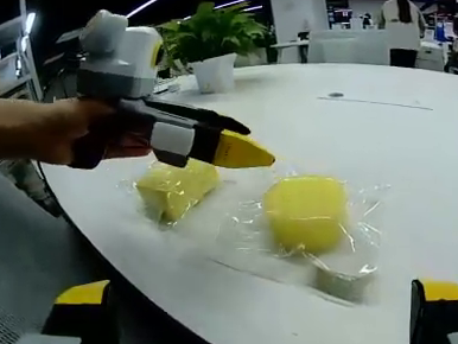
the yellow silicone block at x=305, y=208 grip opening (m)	0.069
